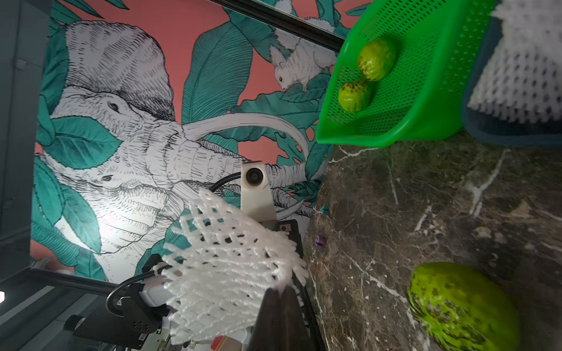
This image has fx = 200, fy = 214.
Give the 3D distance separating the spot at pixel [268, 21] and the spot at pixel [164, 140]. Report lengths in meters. Roughly 0.494 m
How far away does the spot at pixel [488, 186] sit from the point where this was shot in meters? Roughly 0.208 m
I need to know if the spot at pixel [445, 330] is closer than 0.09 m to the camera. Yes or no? No
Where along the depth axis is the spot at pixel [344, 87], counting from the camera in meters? Roughly 0.468 m
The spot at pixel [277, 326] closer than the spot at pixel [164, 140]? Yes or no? Yes
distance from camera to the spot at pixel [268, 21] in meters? Roughly 0.625 m
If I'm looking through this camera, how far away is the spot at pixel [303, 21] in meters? Roughly 0.624 m
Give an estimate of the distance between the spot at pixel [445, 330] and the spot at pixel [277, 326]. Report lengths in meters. Roughly 0.181 m
